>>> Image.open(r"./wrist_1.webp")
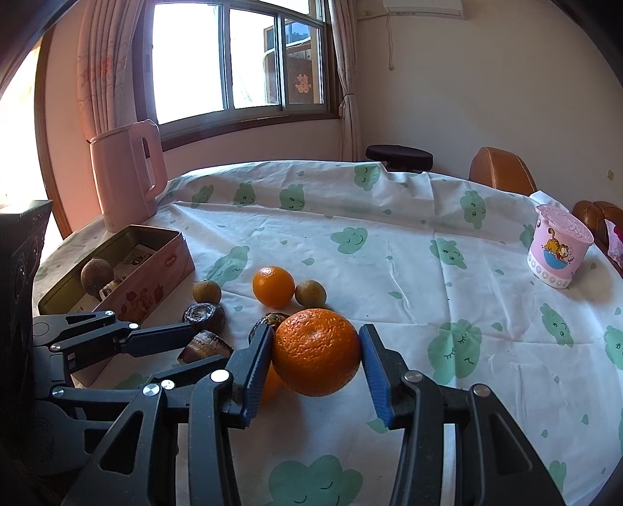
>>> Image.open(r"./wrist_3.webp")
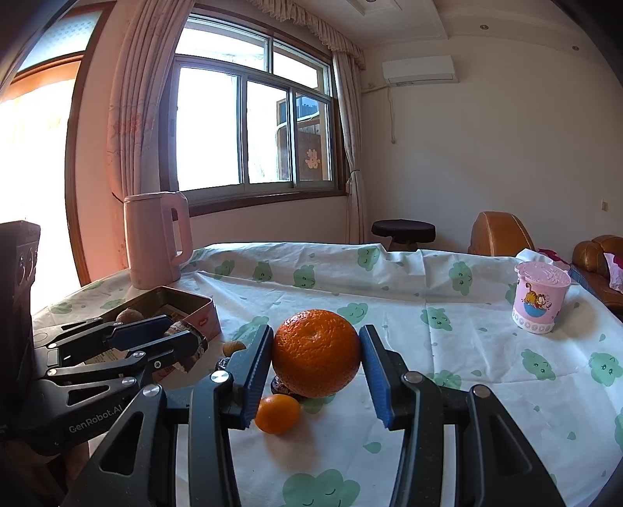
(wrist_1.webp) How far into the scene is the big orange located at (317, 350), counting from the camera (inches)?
Approximately 4.0 inches.
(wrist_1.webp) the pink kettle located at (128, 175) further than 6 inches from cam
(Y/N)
Y
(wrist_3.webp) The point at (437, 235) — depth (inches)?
Approximately 87.2 inches.
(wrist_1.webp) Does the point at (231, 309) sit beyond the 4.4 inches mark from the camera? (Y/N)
Y
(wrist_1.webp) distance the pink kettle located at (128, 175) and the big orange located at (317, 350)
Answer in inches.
I get 19.3 inches.
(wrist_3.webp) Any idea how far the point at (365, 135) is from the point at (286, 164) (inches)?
They're about 43.7 inches apart.
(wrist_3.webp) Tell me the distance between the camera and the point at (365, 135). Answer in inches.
The depth is 91.9 inches.
